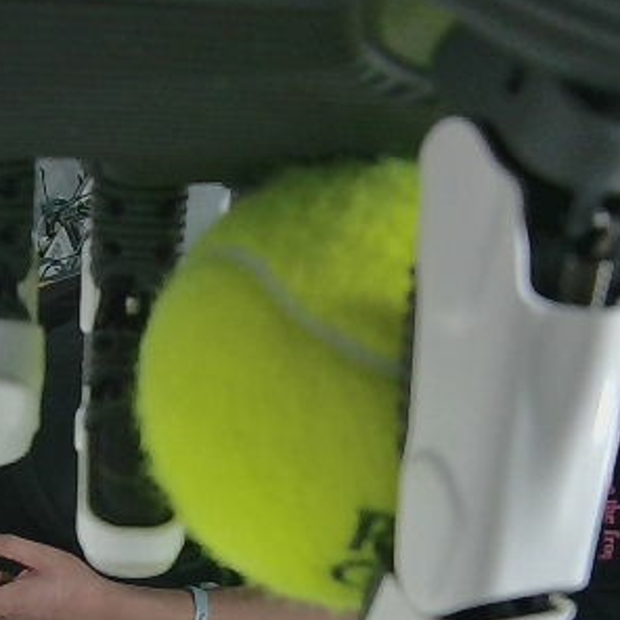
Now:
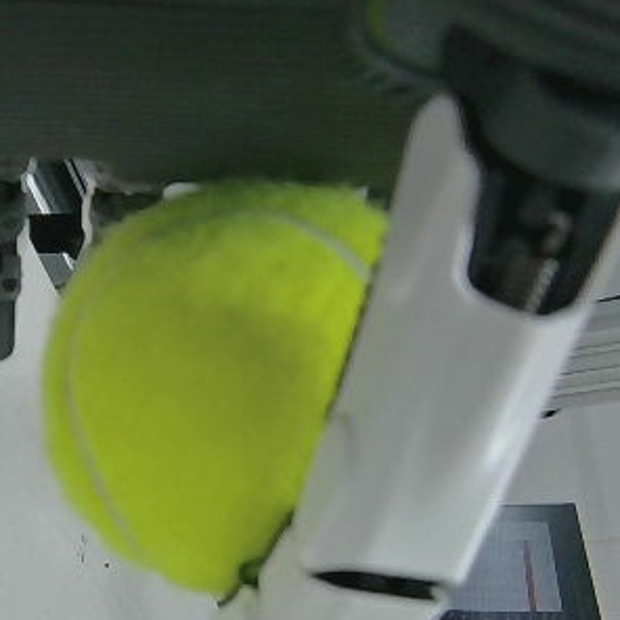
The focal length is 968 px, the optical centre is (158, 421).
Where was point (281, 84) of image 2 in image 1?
on the gripper
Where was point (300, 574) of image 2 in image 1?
on the gripper
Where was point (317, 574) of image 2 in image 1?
on the gripper
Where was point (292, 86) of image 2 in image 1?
on the gripper
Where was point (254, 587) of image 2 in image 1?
on the gripper
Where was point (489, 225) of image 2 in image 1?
on the gripper
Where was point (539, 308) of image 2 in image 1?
on the gripper
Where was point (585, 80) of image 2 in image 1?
on the gripper
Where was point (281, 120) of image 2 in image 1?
on the gripper
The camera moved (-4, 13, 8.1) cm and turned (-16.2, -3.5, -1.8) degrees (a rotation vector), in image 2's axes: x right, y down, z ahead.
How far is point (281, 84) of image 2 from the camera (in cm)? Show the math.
In image 1: it moves with the camera, so can't triangulate
Depth by eye: about 9.1 cm
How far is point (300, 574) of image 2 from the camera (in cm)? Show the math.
In image 1: it moves with the camera, so can't triangulate
Depth by eye: about 10.1 cm
